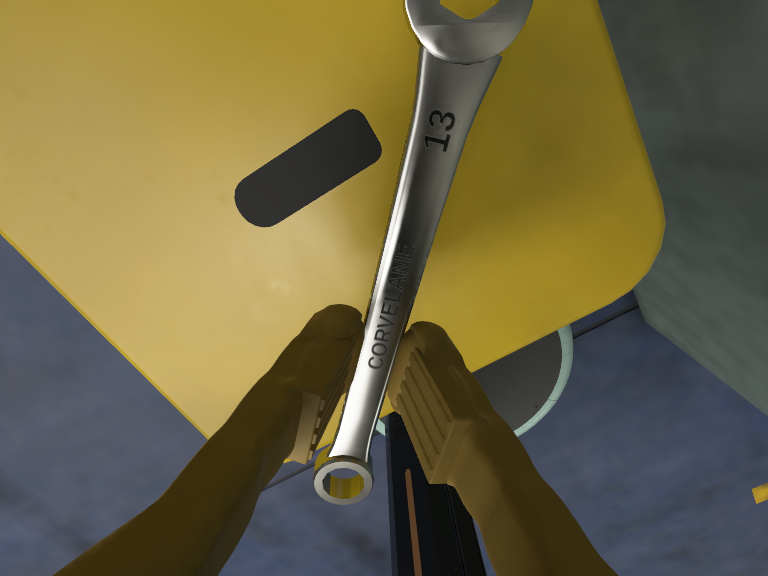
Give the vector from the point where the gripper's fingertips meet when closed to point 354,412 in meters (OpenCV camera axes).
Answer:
(-0.007, 0.020, 0.004)

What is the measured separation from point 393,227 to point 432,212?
0.011 metres

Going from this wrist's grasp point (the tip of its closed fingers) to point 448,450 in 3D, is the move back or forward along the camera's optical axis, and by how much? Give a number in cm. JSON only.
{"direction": "back", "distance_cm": 3.4}

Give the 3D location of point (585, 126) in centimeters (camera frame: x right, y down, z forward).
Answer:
(8.7, -7.0, 18.0)

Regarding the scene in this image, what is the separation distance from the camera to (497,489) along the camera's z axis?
0.285 feet

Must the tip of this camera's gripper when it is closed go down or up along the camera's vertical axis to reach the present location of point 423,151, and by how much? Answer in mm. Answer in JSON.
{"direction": "up", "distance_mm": 56}

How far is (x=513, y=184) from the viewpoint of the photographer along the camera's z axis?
0.189 metres

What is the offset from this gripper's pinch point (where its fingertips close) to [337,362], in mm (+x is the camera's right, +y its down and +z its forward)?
(-9, -2, -29)

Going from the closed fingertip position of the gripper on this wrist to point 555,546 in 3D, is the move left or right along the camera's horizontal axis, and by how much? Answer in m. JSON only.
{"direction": "right", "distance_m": 0.032}

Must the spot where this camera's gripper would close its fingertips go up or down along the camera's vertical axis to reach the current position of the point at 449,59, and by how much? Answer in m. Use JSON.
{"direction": "up", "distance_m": 0.075}

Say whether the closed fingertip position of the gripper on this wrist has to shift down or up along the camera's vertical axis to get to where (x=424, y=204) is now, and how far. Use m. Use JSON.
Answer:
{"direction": "up", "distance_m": 0.043}

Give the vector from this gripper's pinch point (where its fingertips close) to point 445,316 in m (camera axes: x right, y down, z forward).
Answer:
(0.034, -0.006, 0.080)

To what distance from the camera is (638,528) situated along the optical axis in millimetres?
1249

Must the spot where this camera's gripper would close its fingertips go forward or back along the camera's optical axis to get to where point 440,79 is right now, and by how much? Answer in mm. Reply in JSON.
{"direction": "back", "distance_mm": 33}

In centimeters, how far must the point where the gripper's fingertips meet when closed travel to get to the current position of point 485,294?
9.5

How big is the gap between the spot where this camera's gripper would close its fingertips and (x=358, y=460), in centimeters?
4.1

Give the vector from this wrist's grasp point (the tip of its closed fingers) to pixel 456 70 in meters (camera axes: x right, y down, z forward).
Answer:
(0.020, -0.073, -0.034)

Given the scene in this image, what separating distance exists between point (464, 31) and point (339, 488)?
0.488 ft

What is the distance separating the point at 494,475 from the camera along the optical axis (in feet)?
0.290
